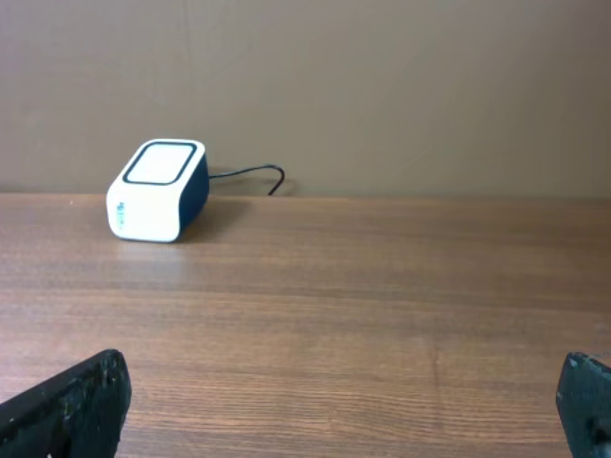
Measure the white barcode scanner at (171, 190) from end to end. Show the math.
Physical size ~ 11.2 cm
Endpoints: (109, 190), (208, 190)
Size in pixels = 208 - 109 = 99 px
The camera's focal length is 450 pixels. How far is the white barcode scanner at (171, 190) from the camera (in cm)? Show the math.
Depth = focal length * physical size / size in pixels = 450 * 11.2 / 99 = 50.9 cm
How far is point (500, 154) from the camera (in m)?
0.61
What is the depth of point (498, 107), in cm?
58.6
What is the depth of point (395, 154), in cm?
62.1
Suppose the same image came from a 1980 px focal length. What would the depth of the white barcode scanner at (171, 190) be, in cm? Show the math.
Depth = focal length * physical size / size in pixels = 1980 * 11.2 / 99 = 224.0 cm
